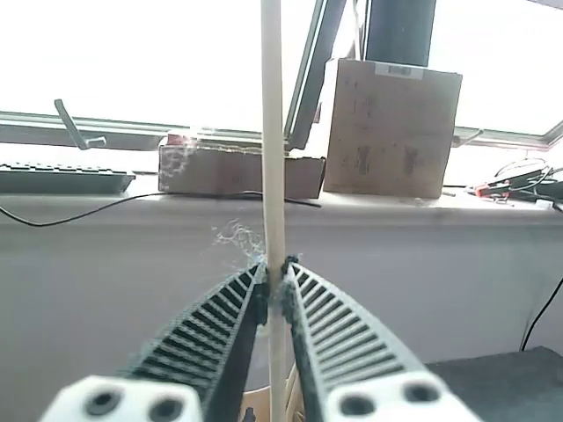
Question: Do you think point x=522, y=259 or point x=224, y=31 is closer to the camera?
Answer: point x=522, y=259

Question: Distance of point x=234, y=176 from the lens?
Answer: approximately 17.1 inches

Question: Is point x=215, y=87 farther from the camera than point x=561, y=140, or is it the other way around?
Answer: point x=561, y=140

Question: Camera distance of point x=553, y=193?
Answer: approximately 22.3 inches

